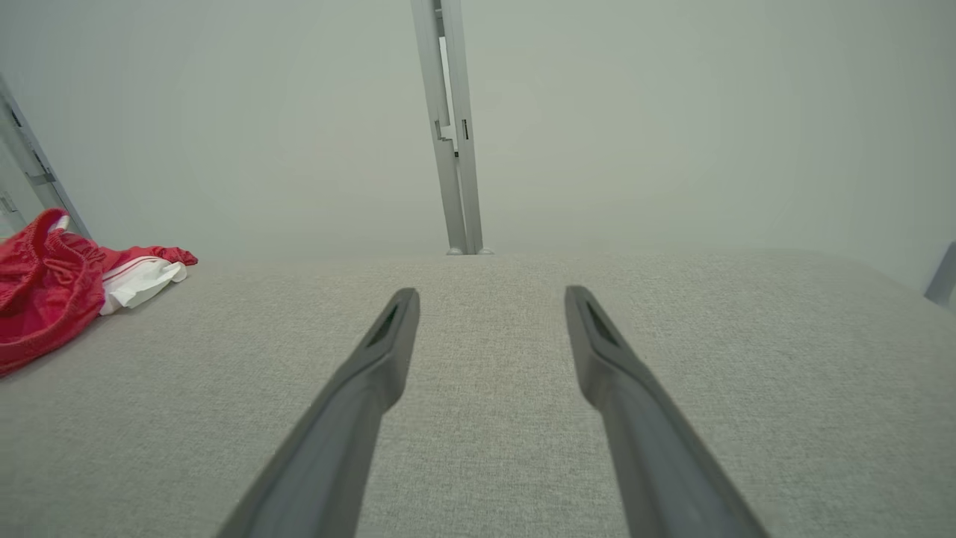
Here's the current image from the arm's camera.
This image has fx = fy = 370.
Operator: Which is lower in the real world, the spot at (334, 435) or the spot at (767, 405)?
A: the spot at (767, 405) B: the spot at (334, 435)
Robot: A
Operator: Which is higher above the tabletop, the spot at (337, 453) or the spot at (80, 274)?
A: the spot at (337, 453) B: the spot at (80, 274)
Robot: A
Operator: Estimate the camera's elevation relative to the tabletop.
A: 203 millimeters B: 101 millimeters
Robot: A
